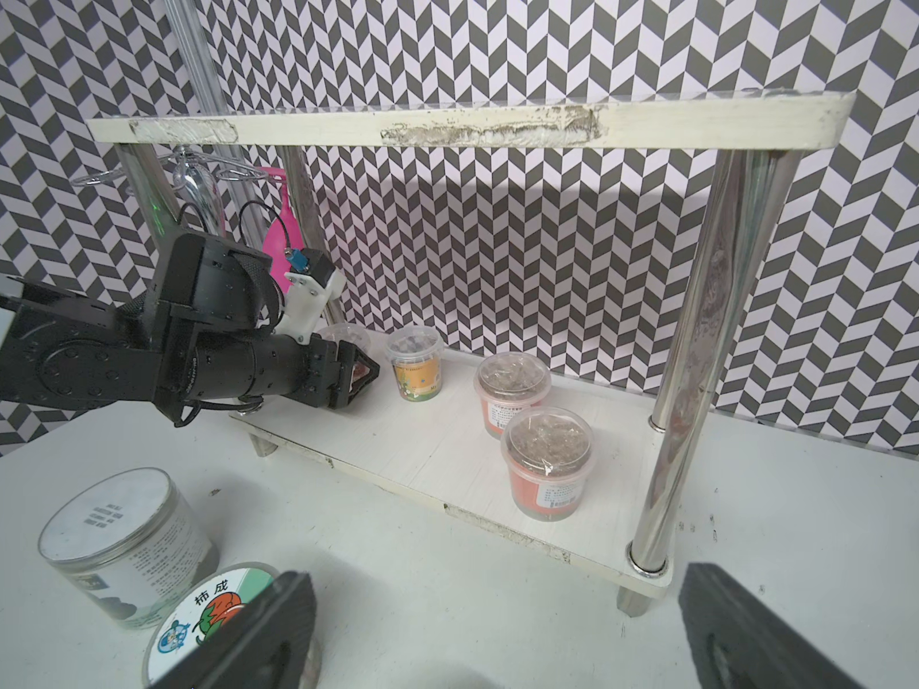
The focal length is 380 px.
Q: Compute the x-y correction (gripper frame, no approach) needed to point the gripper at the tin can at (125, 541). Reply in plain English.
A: The gripper should go 271 millimeters left and 159 millimeters down.
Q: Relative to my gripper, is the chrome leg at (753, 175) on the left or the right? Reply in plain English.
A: That's right.
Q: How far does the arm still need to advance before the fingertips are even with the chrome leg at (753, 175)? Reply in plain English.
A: About 105 millimeters.
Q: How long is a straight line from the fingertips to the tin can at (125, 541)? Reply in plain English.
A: Around 344 millimeters to the tin can at (125, 541).
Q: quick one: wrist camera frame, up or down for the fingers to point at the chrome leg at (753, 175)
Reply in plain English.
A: Up, as the camera sees it.
